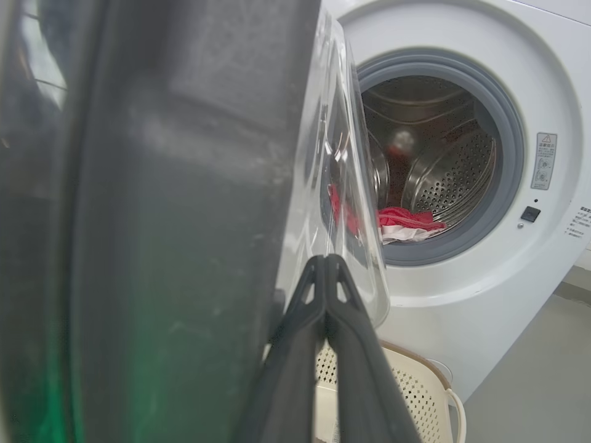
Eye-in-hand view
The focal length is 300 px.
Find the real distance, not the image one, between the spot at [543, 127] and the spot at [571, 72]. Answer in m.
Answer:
0.077
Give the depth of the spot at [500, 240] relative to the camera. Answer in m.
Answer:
0.474
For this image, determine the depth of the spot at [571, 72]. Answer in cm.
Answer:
35.0
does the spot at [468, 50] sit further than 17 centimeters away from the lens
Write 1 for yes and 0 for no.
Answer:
1
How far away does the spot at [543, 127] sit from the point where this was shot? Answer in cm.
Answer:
40.3
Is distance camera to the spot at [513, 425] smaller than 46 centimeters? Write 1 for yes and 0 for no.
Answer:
0
